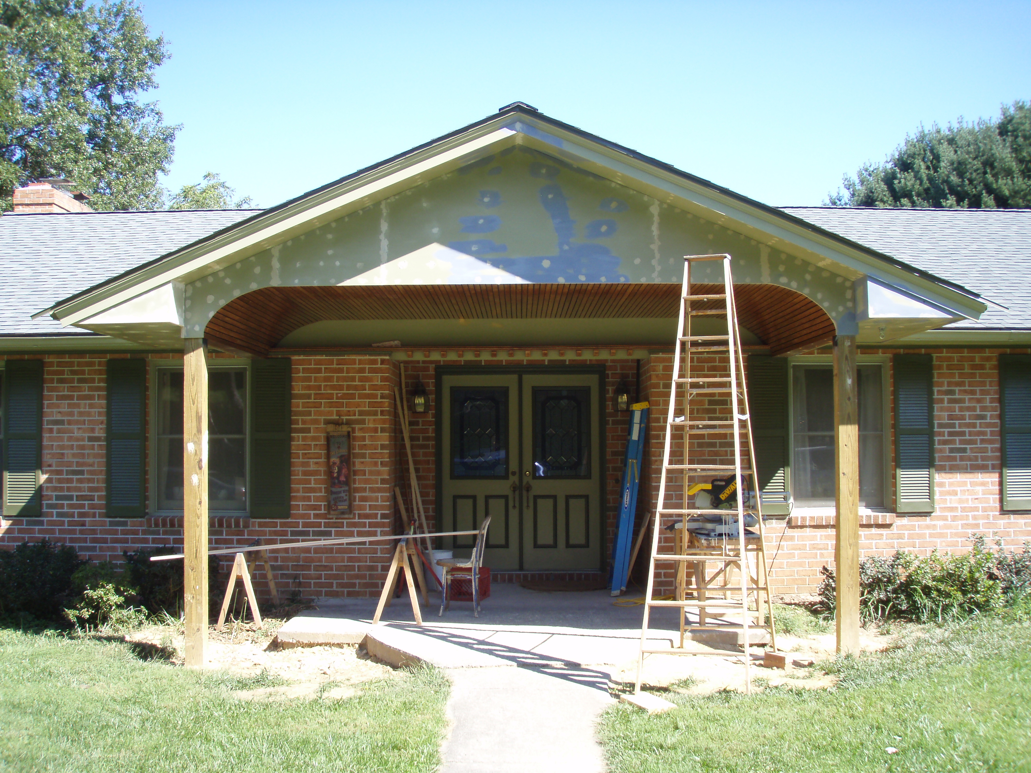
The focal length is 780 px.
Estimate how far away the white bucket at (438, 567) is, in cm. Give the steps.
Endpoints: (443, 549), (440, 586)
Real size: about 37.6 cm
Apparent size = sqrt((443 - 440)^2 + (586 - 549)^2) = 37 px
Distance from the camera = focal length * real size / apparent size = 780 * 37.6 / 37 = 792.6 cm
